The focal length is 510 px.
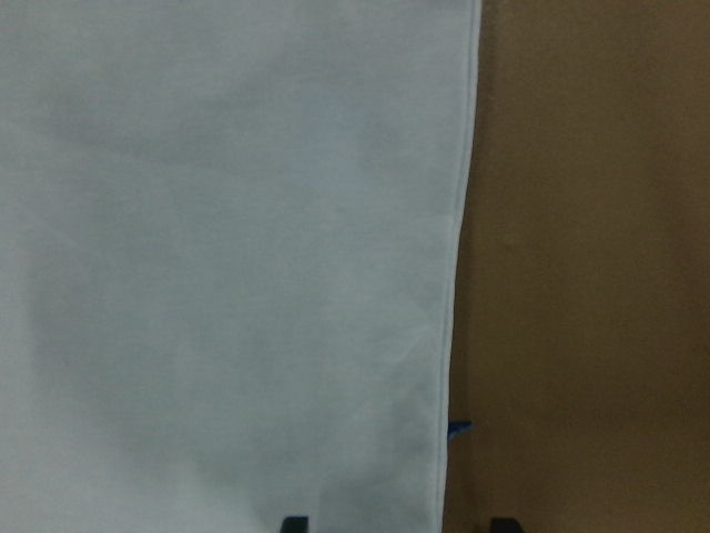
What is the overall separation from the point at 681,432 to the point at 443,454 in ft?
0.24

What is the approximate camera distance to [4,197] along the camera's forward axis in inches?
6.05

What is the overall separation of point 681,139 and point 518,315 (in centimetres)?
7.3

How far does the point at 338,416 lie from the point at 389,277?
0.04m

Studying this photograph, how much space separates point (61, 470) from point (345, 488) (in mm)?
85

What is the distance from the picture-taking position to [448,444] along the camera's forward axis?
0.15 m

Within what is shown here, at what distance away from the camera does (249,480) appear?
154mm

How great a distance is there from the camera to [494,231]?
15.5cm

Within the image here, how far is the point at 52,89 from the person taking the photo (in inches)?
6.04

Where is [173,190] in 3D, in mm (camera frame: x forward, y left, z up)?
(154, 55, 22)

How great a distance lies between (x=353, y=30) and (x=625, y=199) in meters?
0.10

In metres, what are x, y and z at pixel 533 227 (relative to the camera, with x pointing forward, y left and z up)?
(0.155, -0.053, 0.011)

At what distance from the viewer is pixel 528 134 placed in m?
0.15

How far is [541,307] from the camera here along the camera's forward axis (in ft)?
0.51

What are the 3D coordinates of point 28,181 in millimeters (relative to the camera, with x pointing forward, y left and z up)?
(154, 99, 25)

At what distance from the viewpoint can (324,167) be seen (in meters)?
0.15

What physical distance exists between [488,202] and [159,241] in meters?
0.10

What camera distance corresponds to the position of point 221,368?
15.4 centimetres
